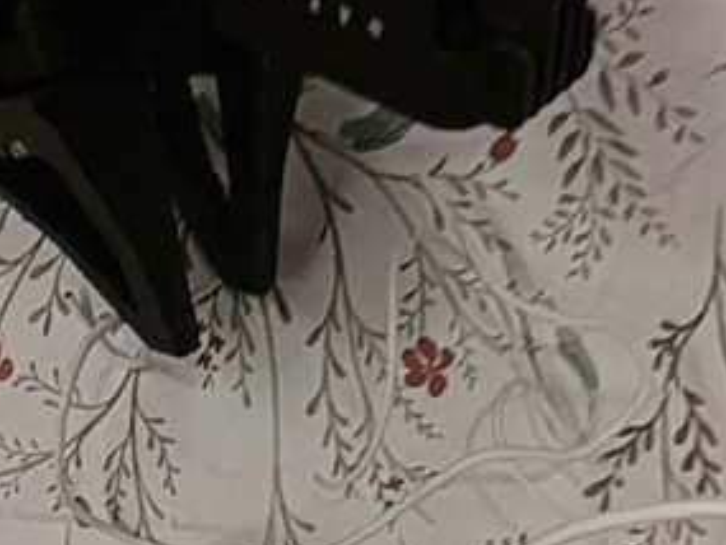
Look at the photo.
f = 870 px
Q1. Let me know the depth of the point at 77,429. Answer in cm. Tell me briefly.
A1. The point at 77,429 is at a depth of 22.4 cm.

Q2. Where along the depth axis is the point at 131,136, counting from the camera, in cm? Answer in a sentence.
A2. The point at 131,136 has a depth from the camera of 15.8 cm.

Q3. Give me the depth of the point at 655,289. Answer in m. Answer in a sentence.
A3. From the lens, the point at 655,289 is about 0.221 m away.

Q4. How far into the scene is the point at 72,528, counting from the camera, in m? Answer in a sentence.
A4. The estimated depth of the point at 72,528 from the camera is 0.218 m.

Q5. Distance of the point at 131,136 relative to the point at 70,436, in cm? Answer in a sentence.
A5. The segment joining the point at 70,436 and the point at 131,136 has a length of 10.1 cm.

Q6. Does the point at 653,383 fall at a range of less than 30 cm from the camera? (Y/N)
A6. Y

